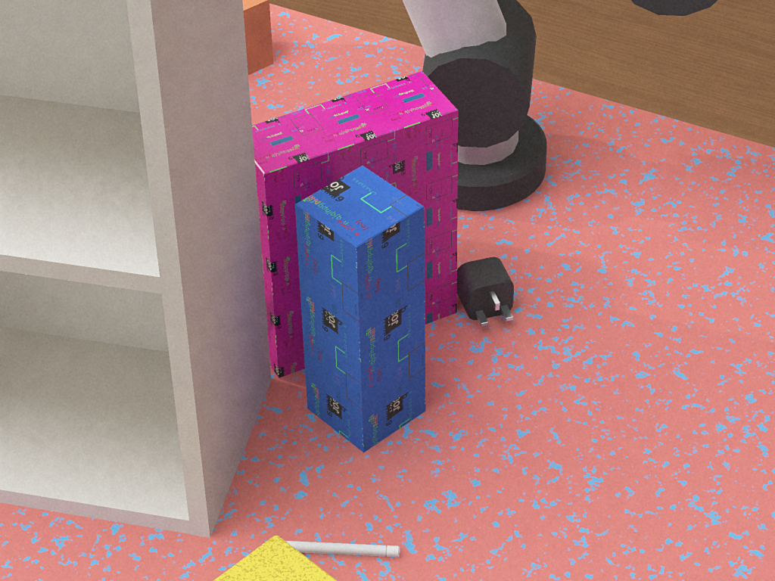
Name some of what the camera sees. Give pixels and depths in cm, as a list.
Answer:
- box (362, 306): 153.5 cm
- charger (485, 290): 172.9 cm

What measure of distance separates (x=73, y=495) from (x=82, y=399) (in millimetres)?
105

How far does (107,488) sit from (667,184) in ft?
1.998

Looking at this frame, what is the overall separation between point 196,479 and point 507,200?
464mm

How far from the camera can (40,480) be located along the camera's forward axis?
1.600m

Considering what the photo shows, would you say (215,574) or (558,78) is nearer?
(215,574)

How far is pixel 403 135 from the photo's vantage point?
1602mm

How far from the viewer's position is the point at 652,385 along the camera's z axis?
5.541 ft

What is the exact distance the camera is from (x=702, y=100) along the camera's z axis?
3.500 metres

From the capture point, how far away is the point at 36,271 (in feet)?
4.678

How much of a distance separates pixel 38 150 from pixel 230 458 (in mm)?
284

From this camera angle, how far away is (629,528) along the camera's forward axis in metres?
1.573

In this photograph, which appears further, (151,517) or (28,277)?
(28,277)

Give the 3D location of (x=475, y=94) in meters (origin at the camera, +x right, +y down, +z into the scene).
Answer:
(0.076, -0.169, 1.783)

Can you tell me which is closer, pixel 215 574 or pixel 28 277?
pixel 215 574

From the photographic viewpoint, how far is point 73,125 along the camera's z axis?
1.531 metres

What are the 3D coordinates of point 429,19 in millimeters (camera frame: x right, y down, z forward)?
(36, -231, 1757)

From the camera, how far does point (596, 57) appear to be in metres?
3.600
